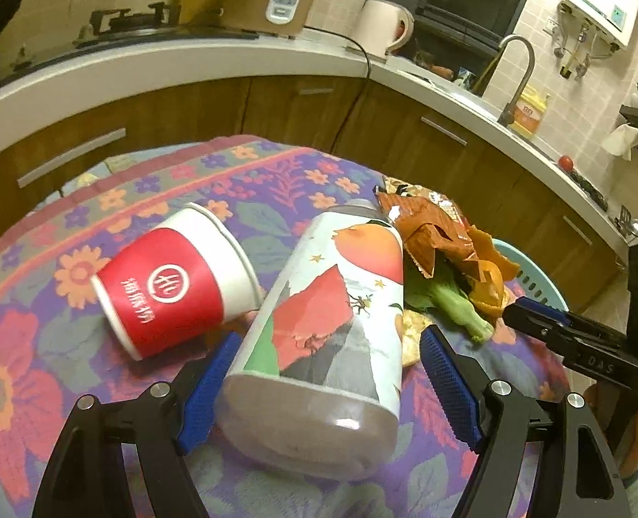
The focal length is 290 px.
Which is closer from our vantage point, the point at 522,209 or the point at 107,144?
the point at 107,144

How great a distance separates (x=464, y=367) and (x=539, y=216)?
31.78 inches

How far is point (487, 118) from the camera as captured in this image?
638 mm

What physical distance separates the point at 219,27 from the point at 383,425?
91.0 cm

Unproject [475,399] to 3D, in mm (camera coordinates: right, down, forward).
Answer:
(46, 42, 68)

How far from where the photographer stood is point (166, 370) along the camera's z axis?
0.133m

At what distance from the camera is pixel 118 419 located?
0.060 m

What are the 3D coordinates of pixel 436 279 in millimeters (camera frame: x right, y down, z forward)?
(91, 16, 207)

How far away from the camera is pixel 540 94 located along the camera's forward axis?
0.768m

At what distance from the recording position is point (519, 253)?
18.00 inches

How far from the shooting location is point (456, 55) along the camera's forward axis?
3.077ft

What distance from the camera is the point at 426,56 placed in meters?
1.005

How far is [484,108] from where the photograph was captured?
3.105 ft

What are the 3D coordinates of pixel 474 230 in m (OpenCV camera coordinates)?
(0.151, -0.028, 0.248)

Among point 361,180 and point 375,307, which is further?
point 361,180

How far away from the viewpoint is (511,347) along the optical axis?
0.207 meters

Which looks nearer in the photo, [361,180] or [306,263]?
[306,263]

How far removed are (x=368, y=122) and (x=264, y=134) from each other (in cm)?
39.0

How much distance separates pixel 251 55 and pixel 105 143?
240 millimetres

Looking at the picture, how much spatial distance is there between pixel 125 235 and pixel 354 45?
3.153ft

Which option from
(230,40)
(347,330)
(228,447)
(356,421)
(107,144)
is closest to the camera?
(356,421)

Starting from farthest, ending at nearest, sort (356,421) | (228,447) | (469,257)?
(469,257) > (228,447) > (356,421)

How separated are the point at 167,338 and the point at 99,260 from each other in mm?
104
